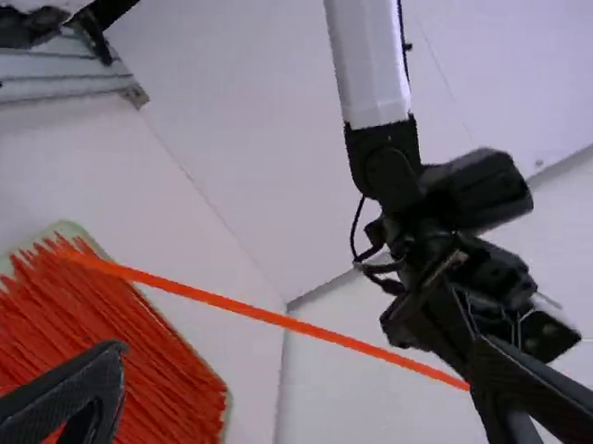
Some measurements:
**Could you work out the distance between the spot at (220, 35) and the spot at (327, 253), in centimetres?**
About 56.3 cm.

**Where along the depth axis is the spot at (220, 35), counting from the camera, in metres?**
About 0.749 m.

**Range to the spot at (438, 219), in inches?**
About 12.5 in.

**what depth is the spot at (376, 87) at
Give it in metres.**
About 0.277 m.

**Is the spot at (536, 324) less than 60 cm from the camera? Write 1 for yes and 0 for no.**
1

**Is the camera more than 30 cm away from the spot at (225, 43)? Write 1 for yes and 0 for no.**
1

